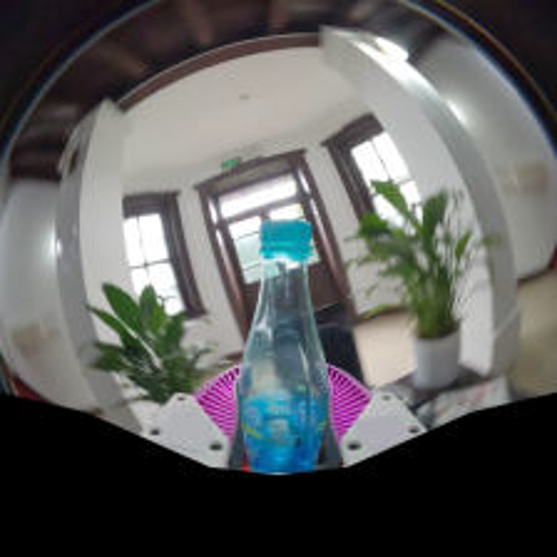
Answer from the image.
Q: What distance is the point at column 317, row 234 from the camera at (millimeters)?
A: About 3673 millimeters
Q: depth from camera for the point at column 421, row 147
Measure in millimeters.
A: About 943 millimeters
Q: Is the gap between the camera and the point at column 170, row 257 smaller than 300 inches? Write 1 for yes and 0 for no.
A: 1
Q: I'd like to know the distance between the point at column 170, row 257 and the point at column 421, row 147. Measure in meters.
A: About 3.962 meters
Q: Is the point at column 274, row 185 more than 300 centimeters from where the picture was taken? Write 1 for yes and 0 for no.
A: 1
